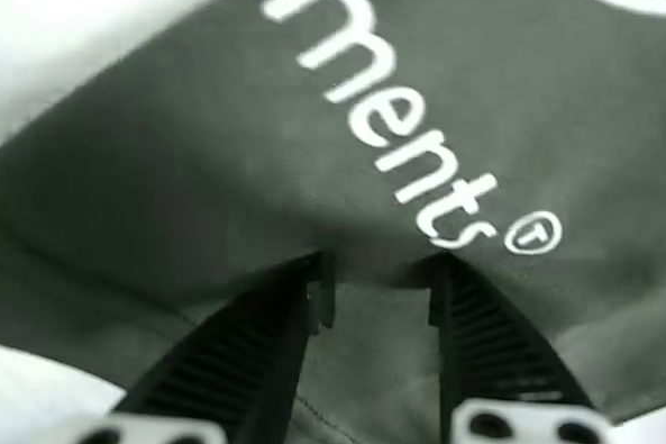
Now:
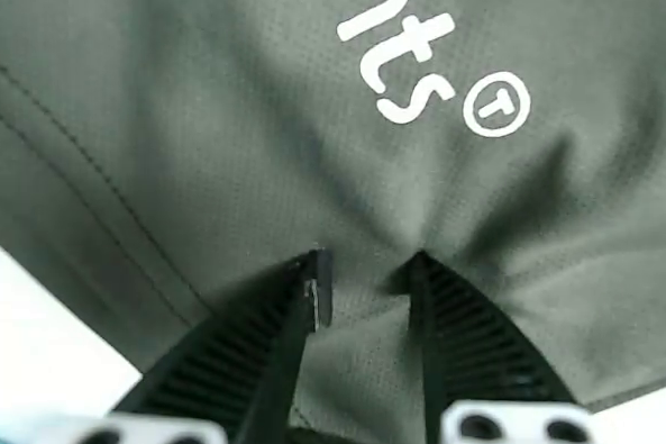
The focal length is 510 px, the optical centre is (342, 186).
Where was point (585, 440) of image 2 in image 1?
on the gripper
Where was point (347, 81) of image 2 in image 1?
[395, 214]
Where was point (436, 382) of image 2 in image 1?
on the gripper
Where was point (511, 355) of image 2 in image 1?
on the gripper
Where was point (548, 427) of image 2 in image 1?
on the gripper
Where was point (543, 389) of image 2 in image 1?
on the gripper
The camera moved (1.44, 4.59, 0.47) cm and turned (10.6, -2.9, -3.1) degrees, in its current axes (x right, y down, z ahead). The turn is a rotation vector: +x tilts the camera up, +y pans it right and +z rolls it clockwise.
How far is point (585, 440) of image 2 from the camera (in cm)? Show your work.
Same point in image 1: it moves with the camera, so can't triangulate
Estimated depth ≈ 7.4 cm
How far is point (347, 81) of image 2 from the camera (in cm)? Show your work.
Same point in image 1: (395, 214)
Lens distortion: small
With the camera's turn undone = (395, 214) rotated by (-10.6, 2.9, 3.1) degrees = (419, 315)
Disparity in y = 315 - 81 = 234 px
Pixels from centre = 315 - 186 = 129 px
Depth = (focal length · move down - pixels from centre · move ahead) / disparity = (510 · 4.59 - 129 · 0.47) / 234 = (2340.9 - 60.63) / 234 = 2280.27 / 234 = 9.7 cm
